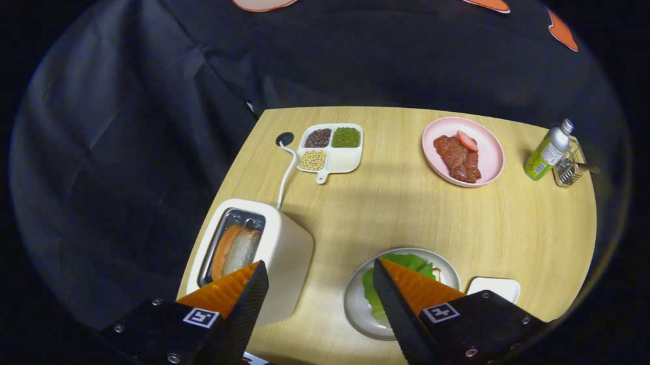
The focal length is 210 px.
Depth-wise, the plate at (355,310) or point (322,222): which comes first?
a) the plate at (355,310) b) point (322,222)
Answer:
a) the plate at (355,310)
Range to the bread slice at (235,252)?
a) 16.8 centimeters b) 7.5 centimeters c) 11.2 centimeters d) 25.1 centimeters
Answer:
d) 25.1 centimeters
Point (175,79) or the toaster at (287,248), farther from camera?
a) the toaster at (287,248) b) point (175,79)
Answer:
b) point (175,79)
Is point (170,249) less than 30 centimeters out from the lens?
a) Yes b) No
Answer:
b) No
what is distance of point (295,213) to the camera
a) 93.6 centimeters b) 385.7 centimeters c) 46.1 centimeters d) 190.0 centimeters
Answer:
c) 46.1 centimeters
Camera distance of point (407,181)?
a) 43.9 centimeters b) 103.4 centimeters c) 158.7 centimeters d) 67.3 centimeters
Answer:
a) 43.9 centimeters
